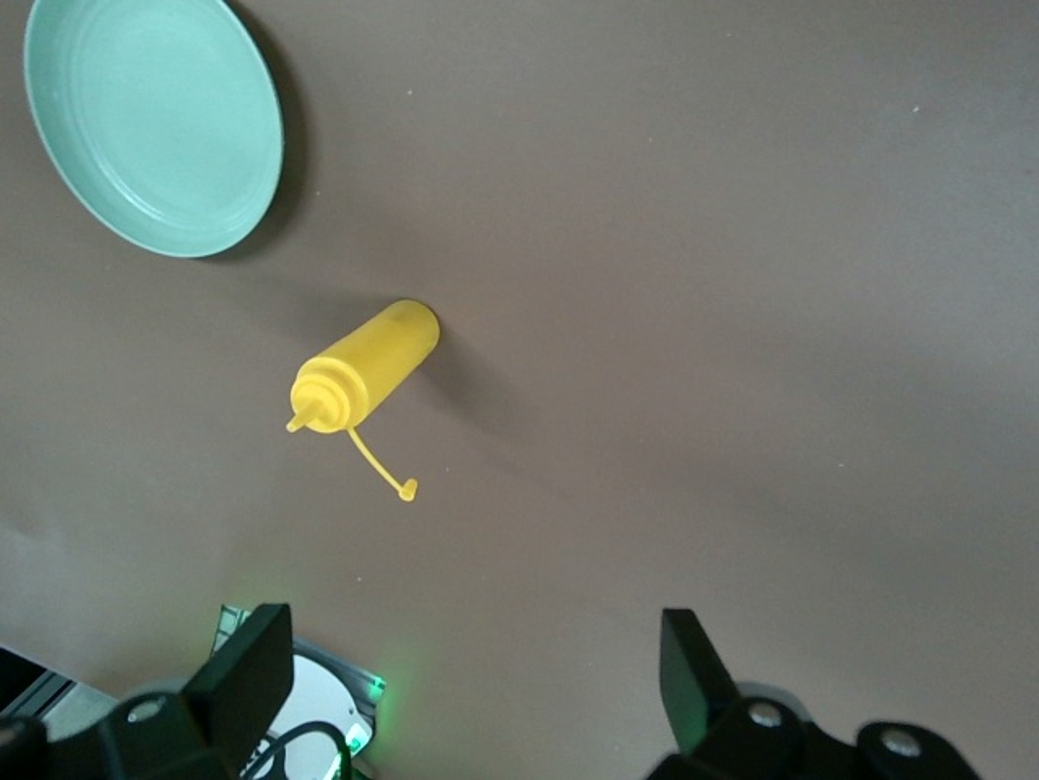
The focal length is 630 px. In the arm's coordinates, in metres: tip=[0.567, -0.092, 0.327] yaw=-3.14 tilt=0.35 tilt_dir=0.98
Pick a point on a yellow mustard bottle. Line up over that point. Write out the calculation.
Yellow mustard bottle: pixel (341, 385)
Where the gripper would land: (594, 299)
Gap right in the image ≈ -0.131 m
Gap up in the image ≈ -0.019 m
Image right, in the arm's axes = (cos(yaw), sin(yaw)) = (cos(-3.14), sin(-3.14)) = (-1.000, -0.002)
Image up, in the arm's axes = (-sin(yaw), cos(yaw)) = (0.002, -1.000)
Move = gap right * image right + gap up * image up = -0.131 * (-1.000, -0.002) + (-0.019) * (0.002, -1.000) = (0.131, 0.019) m
Goal = tip + move = (0.567, -0.092) + (0.131, 0.019) = (0.698, -0.073) m
Distance to move = sqrt(0.131^2 + 0.019^2) = 0.132 m
Lined up before the move (within 0.02 m)? 0.132 >= 0.02, so no
